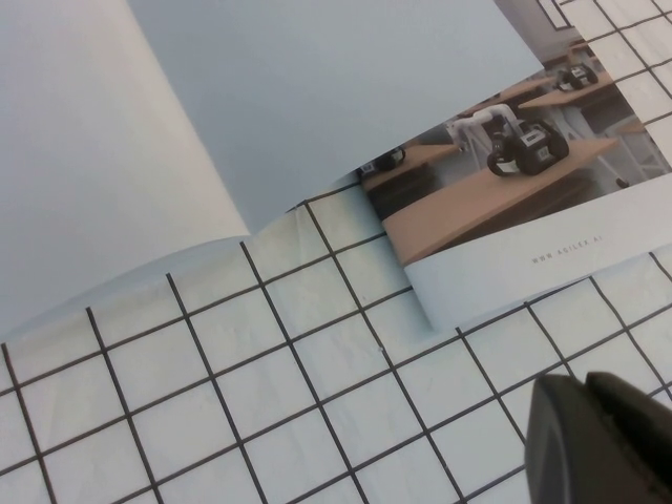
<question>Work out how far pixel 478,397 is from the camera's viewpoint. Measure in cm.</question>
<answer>I'd estimate 37.0 centimetres.</answer>
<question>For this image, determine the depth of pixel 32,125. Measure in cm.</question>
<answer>I'd estimate 39.9 centimetres.</answer>
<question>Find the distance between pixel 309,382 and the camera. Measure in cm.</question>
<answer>Maybe 36.6 centimetres.</answer>
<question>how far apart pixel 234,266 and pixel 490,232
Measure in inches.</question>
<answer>Around 6.4 inches, point to point.</answer>
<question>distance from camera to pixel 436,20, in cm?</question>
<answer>I'd estimate 41.3 centimetres.</answer>
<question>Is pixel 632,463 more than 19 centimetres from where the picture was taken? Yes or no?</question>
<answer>No</answer>
